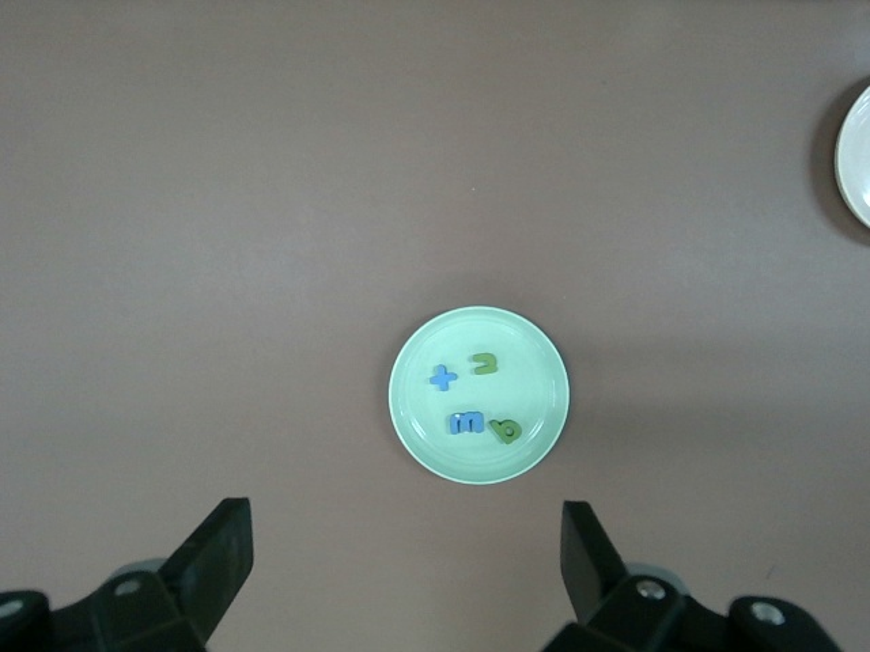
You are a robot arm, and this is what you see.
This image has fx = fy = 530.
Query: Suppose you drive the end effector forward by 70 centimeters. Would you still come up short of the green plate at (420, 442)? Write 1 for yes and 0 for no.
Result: 0
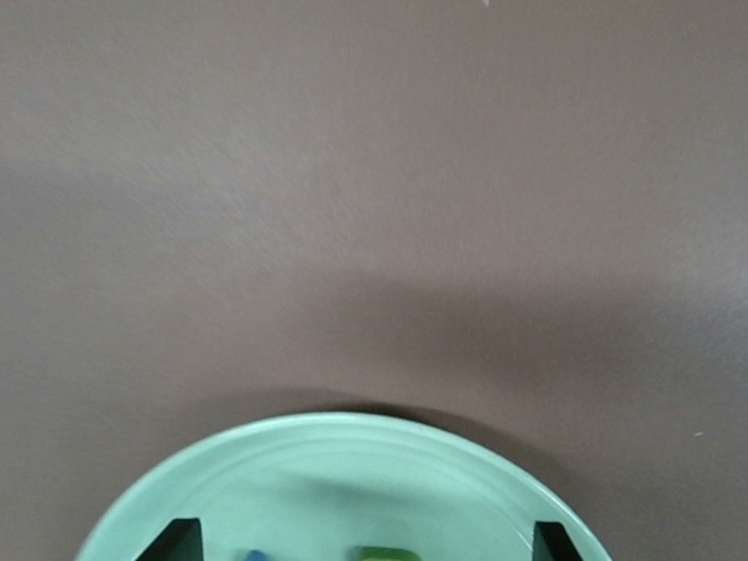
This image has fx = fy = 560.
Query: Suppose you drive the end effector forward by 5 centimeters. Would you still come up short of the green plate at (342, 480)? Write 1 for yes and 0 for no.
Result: 0
